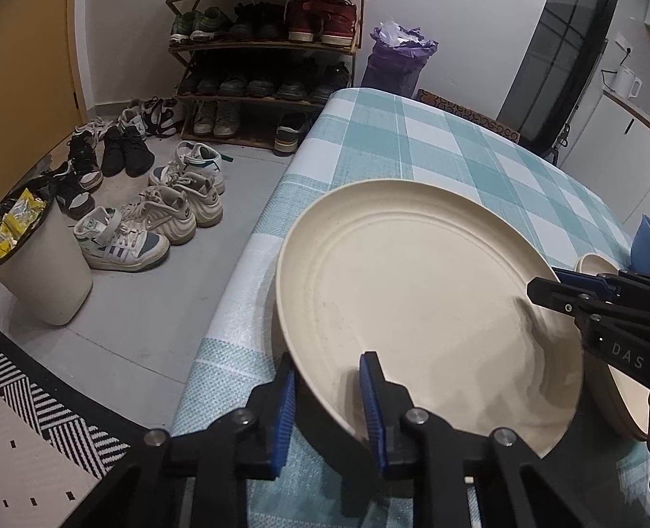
Query: Which one is deeper in the image, point 94,205 or point 367,90?
Result: point 94,205
Query: How far away from the viewer does point 558,128 sit (metres)? Number only.
Result: 1.353
Query: Which object lies further away from the lens, point 531,224 or point 223,496?
Result: point 531,224
